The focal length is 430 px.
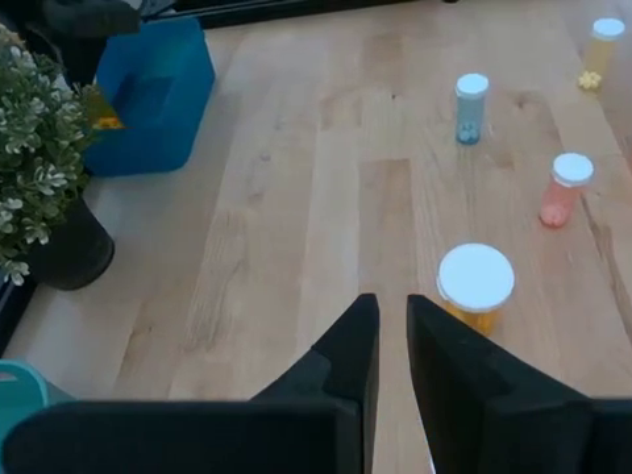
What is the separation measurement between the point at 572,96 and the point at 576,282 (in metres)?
0.211

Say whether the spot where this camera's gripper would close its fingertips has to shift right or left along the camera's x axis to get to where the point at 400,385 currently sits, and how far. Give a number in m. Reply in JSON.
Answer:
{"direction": "right", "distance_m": 0.039}

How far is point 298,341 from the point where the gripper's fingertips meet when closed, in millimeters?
227

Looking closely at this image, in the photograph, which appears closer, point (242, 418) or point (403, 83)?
point (242, 418)

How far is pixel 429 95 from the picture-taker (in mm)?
446

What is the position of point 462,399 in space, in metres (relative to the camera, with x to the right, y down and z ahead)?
(0.023, 0.025, 0.064)

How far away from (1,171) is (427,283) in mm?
292

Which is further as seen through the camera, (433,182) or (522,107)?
(522,107)

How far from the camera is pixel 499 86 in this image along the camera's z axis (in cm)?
43.1

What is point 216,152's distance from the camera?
467mm

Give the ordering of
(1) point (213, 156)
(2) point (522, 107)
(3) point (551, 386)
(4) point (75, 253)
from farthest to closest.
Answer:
(1) point (213, 156) → (2) point (522, 107) → (4) point (75, 253) → (3) point (551, 386)

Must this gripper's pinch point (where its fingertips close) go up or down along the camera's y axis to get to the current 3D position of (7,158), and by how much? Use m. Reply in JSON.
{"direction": "up", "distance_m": 0.067}

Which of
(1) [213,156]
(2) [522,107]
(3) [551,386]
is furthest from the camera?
(1) [213,156]

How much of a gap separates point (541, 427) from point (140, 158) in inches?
18.29

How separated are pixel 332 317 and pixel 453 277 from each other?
0.111 meters

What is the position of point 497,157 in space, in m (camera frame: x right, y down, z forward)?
(0.167, -0.074, 0.380)

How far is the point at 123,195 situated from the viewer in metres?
0.460

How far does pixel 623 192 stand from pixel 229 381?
0.348 m

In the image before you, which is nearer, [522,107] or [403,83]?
[522,107]

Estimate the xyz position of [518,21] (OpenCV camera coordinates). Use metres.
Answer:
(0.239, -0.255, 0.484)

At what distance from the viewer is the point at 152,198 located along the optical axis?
0.449 metres

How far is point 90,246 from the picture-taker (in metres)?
0.384

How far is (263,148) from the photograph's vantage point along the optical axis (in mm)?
454

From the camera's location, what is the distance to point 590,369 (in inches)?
10.40

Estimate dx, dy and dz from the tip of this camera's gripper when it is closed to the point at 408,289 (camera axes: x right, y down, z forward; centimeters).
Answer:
(5.2, 2.0, 21.9)

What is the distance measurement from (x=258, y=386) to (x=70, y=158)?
201 millimetres

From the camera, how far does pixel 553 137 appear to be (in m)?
0.378
